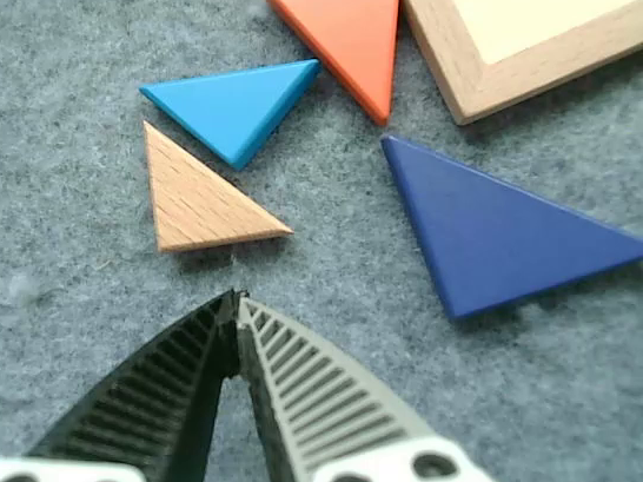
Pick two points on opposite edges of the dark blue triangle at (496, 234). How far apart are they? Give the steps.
Physical size ≈ 3.2 cm
Opposite edges: (462, 317), (516, 188)
Size in pixels = √((516 − 462)² + (317 − 188)²) = 140 px
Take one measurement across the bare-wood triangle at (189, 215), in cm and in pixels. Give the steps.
Physical size ≈ 2.4 cm
Opposite edges: (164, 250), (220, 174)
Size in pixels = √((220 − 164)² + (250 − 174)²) = 94 px
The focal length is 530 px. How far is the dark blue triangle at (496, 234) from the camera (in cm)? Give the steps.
Distance from the camera = focal length × physical size / size in pixels = 530 × 3.2 / 140 = 12.1 cm
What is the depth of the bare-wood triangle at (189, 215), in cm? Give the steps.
Distance from the camera = focal length × physical size / size in pixels = 530 × 2.4 / 94 = 13.5 cm
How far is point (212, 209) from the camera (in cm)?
13.3
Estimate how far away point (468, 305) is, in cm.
12.1
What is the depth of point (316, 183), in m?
0.139
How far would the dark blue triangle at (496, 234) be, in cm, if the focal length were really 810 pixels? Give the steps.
Distance from the camera = focal length × physical size / size in pixels = 810 × 3.2 / 140 = 18.5 cm
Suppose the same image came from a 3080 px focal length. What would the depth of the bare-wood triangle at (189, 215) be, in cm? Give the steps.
Distance from the camera = focal length × physical size / size in pixels = 3080 × 2.4 / 94 = 78.6 cm
